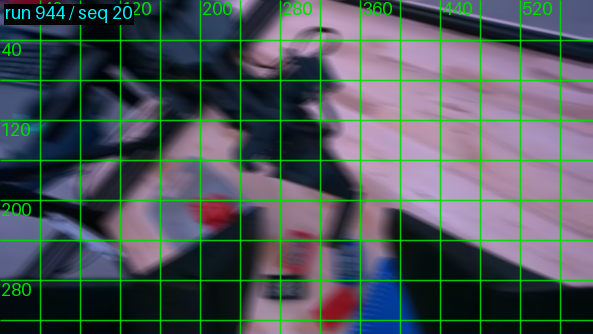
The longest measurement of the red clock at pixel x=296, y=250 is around 0.07 m.
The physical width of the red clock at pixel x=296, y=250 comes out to 0.04 m.
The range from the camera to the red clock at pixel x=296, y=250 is 0.48 m.
